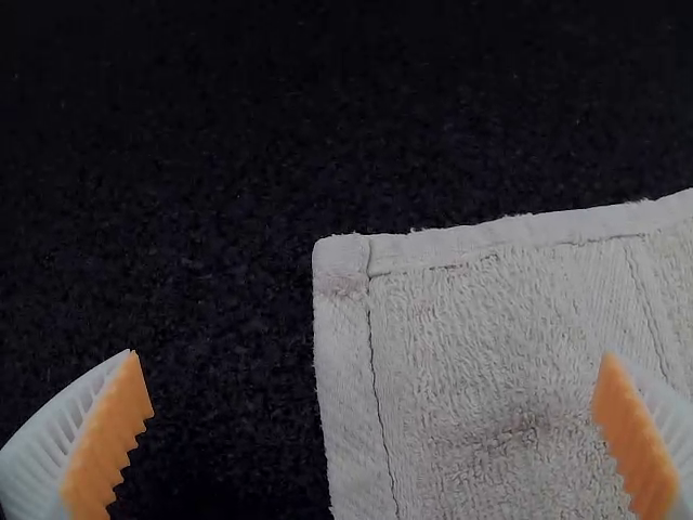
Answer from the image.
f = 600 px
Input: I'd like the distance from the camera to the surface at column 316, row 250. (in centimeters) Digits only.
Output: 14.3
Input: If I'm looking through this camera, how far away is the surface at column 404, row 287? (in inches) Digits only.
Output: 5.5
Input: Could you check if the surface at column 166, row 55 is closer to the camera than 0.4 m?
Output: yes
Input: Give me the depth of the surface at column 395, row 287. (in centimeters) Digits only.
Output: 13.9
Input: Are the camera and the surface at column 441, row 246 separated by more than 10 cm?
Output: yes
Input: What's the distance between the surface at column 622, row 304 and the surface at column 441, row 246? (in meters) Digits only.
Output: 0.049
